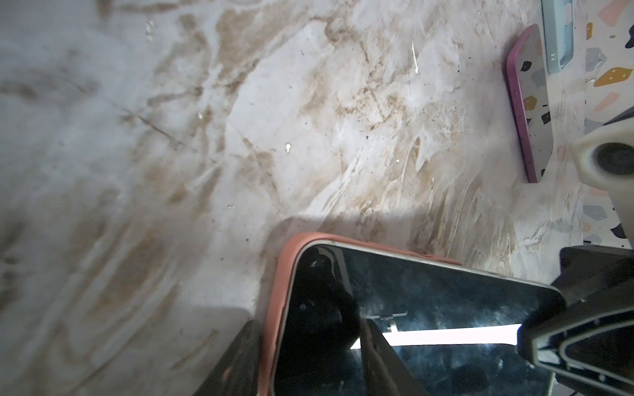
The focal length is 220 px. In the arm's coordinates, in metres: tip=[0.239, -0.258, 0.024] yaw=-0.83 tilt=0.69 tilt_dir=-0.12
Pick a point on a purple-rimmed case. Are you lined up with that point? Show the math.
Purple-rimmed case: pixel (528, 102)
Going straight down, the gripper lands at: (309, 336)
Error right in the image ≈ 0.255 m
Error up in the image ≈ 0.145 m
Image right, in the arm's axes = (cos(yaw), sin(yaw)) = (cos(-0.83), sin(-0.83)) = (0.675, -0.738)
Image up, in the arm's axes = (-sin(yaw), cos(yaw)) = (0.738, 0.675)
Move = error right × image right + error up × image up = 0.255 × (0.675, -0.738) + 0.145 × (0.738, 0.675) = (0.279, -0.090) m
Goal = tip + move = (0.239, -0.258) + (0.279, -0.090) = (0.518, -0.348) m
Distance to move = √(0.279² + (-0.090)²) = 0.293 m
Lined up (within 0.02 m)? 0.293 ≥ 0.02, so no
